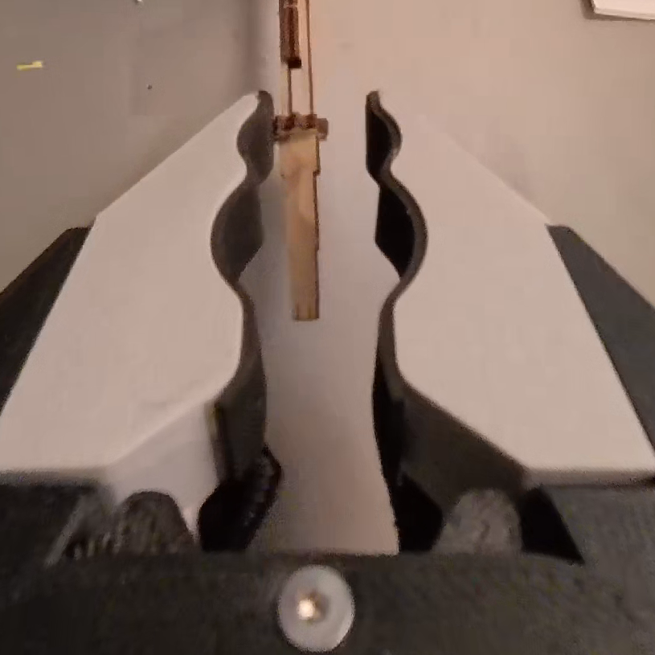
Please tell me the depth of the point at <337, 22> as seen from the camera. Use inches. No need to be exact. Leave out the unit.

7

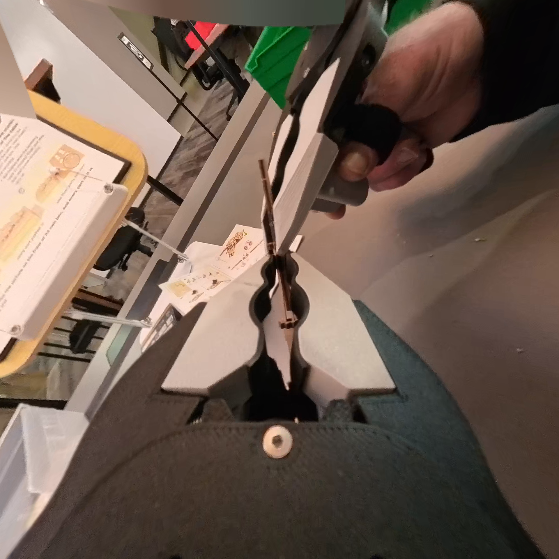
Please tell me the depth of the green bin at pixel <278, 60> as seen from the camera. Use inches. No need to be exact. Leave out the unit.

16

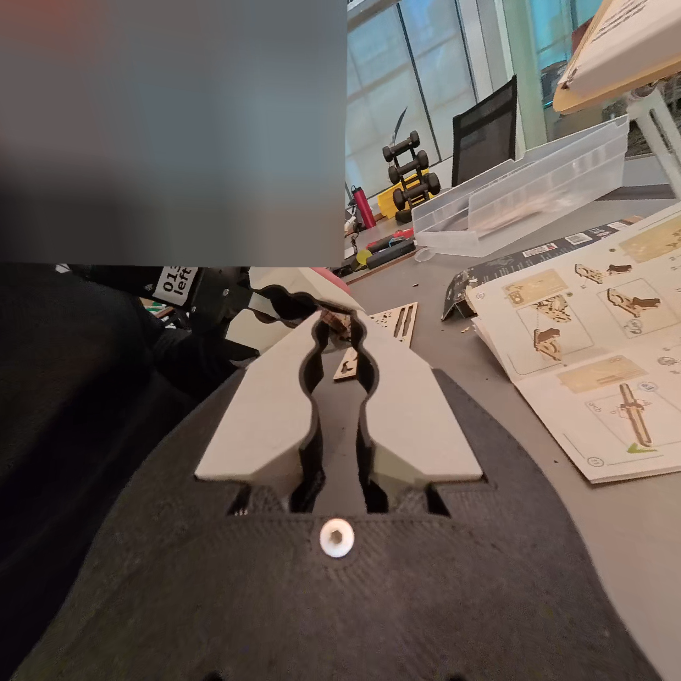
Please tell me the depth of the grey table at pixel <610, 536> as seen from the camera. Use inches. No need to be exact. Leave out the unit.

5

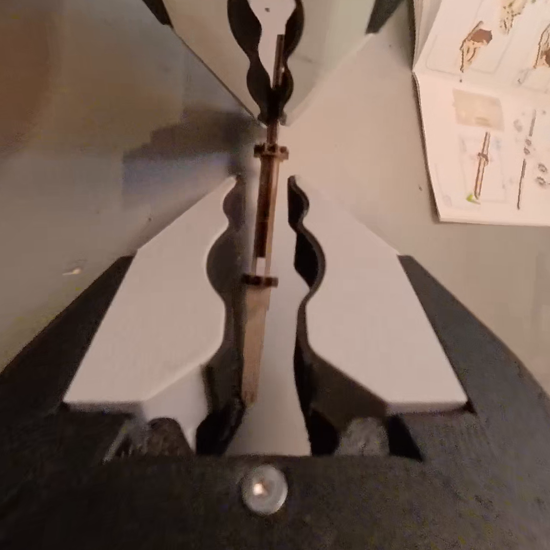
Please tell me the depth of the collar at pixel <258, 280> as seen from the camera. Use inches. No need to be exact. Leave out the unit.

6

